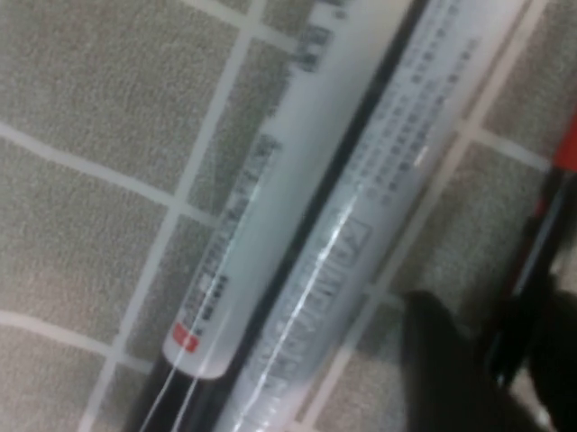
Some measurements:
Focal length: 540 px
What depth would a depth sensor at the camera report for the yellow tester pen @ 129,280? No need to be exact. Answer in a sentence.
There isn't a yellow tester pen in this view.
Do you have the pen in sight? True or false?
True
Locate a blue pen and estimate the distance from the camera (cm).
No blue pen in view, so I can't say.
